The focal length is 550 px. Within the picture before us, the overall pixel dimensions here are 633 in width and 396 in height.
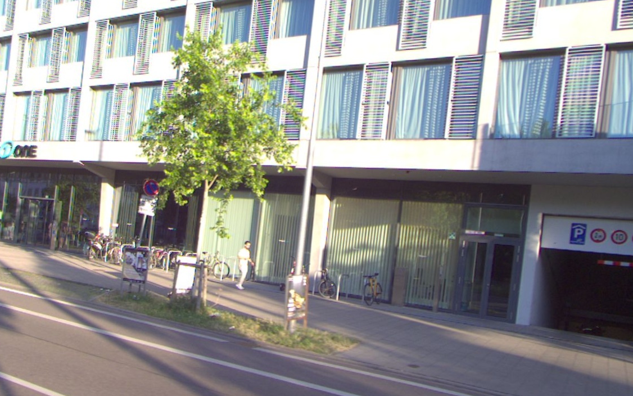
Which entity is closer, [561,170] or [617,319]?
[561,170]

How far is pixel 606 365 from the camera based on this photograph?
1187 cm

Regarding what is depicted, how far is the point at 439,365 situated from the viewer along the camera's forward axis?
33.2ft

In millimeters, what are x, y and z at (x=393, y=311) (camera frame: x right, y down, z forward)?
(2305, 3335, 16992)

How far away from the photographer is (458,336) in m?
13.7

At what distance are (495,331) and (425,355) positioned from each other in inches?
202

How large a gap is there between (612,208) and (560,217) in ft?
4.63

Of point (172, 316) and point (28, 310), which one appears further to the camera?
point (172, 316)

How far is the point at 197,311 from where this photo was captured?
12.1 m

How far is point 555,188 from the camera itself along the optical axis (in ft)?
58.2

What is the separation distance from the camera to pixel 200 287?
477 inches

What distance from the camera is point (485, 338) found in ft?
45.1

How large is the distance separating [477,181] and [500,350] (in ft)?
23.2

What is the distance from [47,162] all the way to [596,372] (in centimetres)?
2400

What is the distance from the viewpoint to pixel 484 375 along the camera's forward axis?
31.8 ft

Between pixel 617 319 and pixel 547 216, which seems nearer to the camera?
pixel 547 216

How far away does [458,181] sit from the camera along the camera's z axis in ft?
62.0

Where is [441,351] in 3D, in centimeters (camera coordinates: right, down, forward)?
(253, 305, 1148)

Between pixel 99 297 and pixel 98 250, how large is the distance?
1105 cm

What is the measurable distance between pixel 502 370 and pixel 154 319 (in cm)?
706

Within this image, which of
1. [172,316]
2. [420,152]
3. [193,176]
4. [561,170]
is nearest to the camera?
[172,316]

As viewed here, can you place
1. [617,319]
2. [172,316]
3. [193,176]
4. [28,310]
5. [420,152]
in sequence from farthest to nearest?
[617,319], [420,152], [193,176], [172,316], [28,310]

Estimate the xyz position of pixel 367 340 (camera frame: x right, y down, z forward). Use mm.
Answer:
(1096, 2929, 11865)
